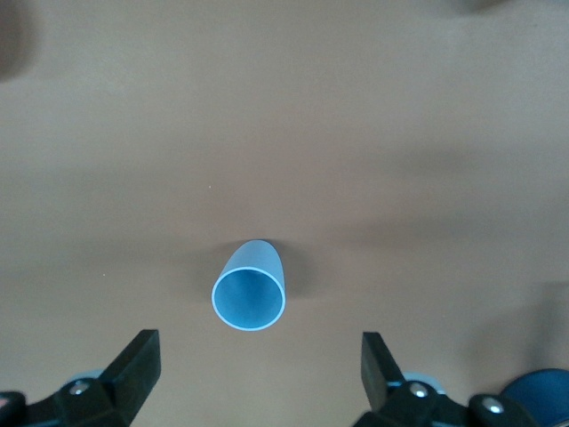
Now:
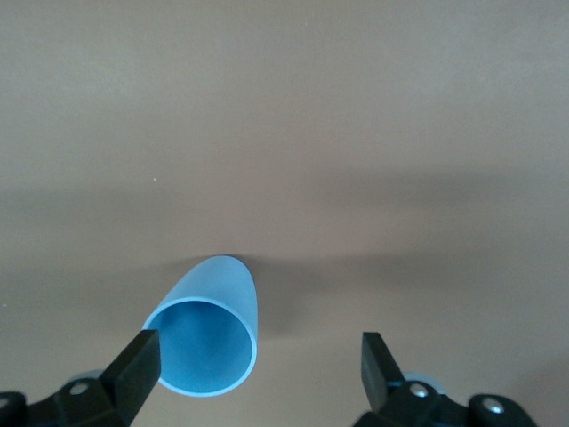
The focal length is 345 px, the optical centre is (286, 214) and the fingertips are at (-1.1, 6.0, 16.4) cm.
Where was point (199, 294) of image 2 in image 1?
[246, 265]
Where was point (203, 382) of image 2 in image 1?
[249, 321]
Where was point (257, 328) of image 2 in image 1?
[284, 289]
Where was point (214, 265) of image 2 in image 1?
[252, 246]
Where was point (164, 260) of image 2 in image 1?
[216, 243]
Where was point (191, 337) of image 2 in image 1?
[242, 293]
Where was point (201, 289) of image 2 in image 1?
[246, 262]
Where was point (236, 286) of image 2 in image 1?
[270, 260]
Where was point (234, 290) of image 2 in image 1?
[268, 262]
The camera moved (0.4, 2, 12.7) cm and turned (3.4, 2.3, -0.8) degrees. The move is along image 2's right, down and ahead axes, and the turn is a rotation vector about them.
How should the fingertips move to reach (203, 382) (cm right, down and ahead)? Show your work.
In image 1: (249, 321)
Lens distortion: small
With the camera's turn undone = (249, 321) rotated by (-3.4, -2.3, 0.8) degrees = (232, 344)
Disparity in y = 344 - 382 = -38 px
Pixels from centre = 344 - 214 = 130 px
Depth = (focal length × move down - pixels from centre × move ahead) / disparity = (345 × 2 - 130 × 12.7) / (-38) = (690 - 1651) / (-38) = -961 / (-38) = 25.3 cm
Right of the camera = (x - centre x) × depth / focal length = (203 - 286) × 25.3 / 345 = -6.1 cm
Down from the camera = (y - centre y) × depth / focal length = (382 - 214) × 25.3 / 345 = 12.3 cm
Offset = (right, down, depth) - fingertips = (-6.1, 12.3, 25.3) - (-1.1, 6.0, 16.4) = (-5.0, 6.3, 8.9) cm
Between the fingers? no
